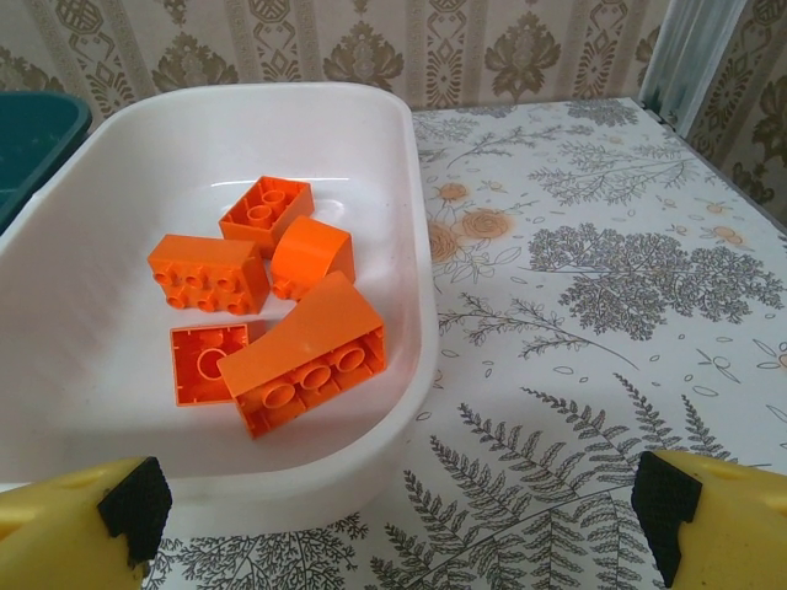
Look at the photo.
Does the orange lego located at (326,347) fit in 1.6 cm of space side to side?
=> no
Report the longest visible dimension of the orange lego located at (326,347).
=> roughly 6 cm
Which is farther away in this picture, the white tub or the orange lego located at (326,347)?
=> the white tub
